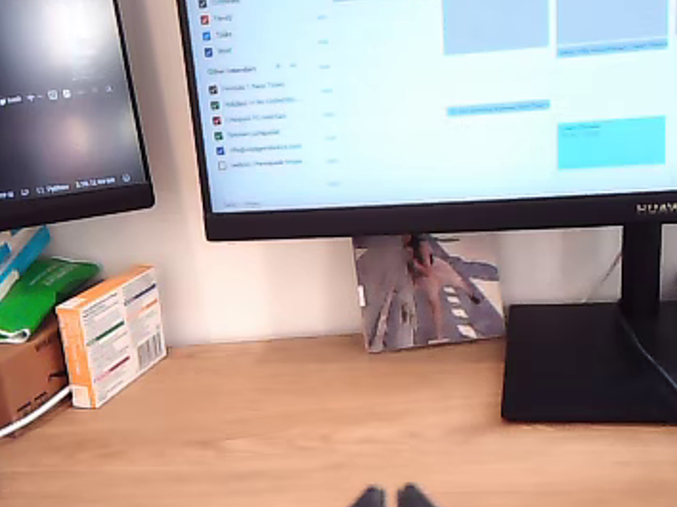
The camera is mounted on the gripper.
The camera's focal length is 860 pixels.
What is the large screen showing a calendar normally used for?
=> It is a monitor, used to display what a computer is showing.
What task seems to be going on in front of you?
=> No clear task; just viewing a desk
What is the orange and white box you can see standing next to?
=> A brown cardboard box
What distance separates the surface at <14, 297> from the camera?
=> Looks like 0.618 m.
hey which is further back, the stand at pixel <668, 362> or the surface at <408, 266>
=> The surface at <408, 266> sits farther back.
